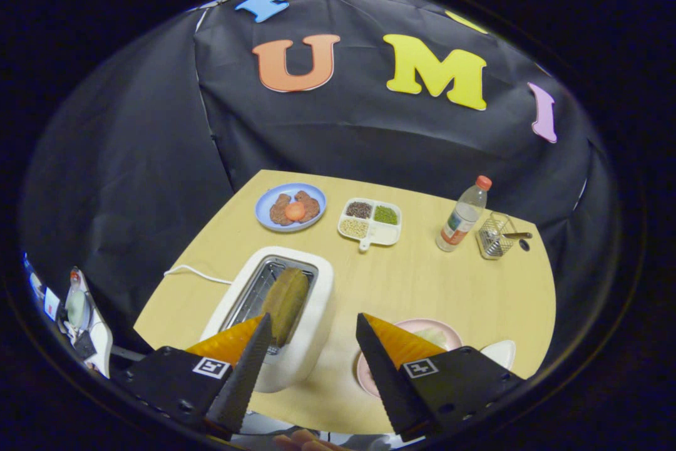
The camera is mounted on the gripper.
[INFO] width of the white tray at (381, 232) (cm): 16.1
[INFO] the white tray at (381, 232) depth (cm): 47.9
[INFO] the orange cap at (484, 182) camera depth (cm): 28.4
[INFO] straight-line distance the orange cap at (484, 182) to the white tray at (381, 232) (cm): 28.2
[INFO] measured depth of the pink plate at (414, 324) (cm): 29.9
